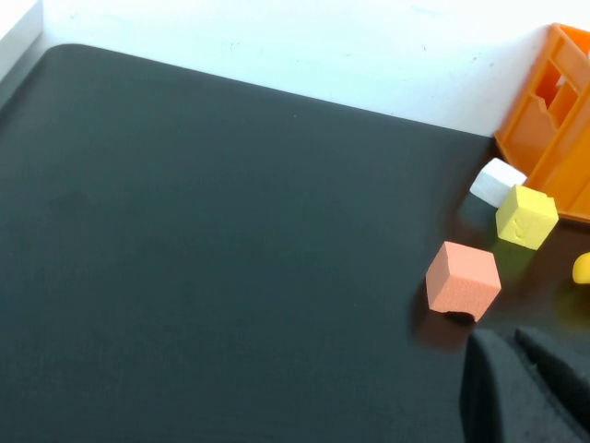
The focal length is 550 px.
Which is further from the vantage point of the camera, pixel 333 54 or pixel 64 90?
pixel 333 54

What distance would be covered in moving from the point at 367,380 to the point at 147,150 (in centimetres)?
25.3

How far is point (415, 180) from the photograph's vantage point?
52.3 cm

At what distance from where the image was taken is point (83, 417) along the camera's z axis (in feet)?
0.91

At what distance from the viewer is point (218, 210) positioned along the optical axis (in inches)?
16.54

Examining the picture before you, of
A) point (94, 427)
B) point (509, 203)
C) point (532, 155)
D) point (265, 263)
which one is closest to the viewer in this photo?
point (94, 427)

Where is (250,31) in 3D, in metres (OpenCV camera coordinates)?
(-0.040, -0.194, 0.551)

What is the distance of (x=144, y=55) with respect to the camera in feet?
1.86

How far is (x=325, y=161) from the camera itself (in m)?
0.51

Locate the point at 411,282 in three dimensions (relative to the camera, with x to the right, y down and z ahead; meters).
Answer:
(0.089, 0.040, 0.413)

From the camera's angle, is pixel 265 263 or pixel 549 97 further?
pixel 549 97

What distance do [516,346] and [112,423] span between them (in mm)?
232

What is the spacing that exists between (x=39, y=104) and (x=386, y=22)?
328 mm

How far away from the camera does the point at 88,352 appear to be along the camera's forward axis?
1.001 feet

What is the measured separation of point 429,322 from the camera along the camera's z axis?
1.270ft

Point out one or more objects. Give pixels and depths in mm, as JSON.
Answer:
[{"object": "salmon cube", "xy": [463, 280], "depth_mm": 376}]

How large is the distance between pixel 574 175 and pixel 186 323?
0.38 metres

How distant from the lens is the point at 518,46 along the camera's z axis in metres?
0.56
